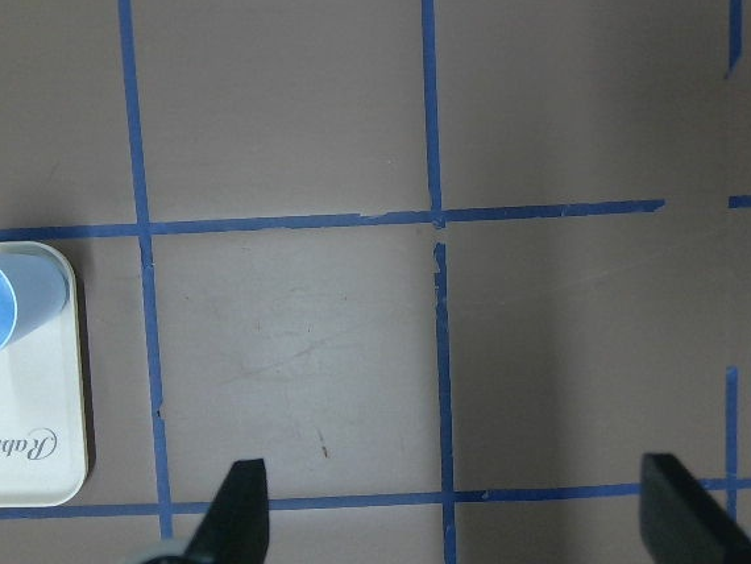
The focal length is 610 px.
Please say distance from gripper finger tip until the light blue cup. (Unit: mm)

389 mm.

